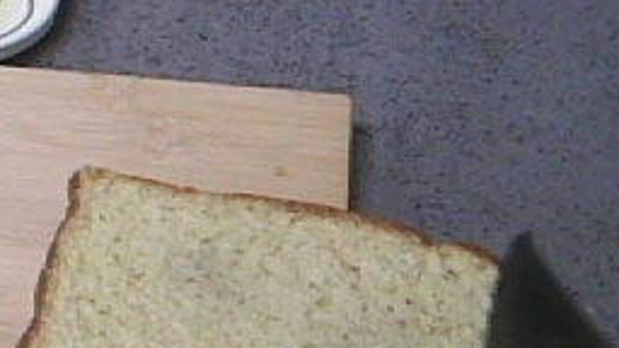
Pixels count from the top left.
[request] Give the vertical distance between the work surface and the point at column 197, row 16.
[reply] 0 mm
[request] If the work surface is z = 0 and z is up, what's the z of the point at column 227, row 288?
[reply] 29 mm
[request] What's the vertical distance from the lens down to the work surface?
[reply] 301 mm
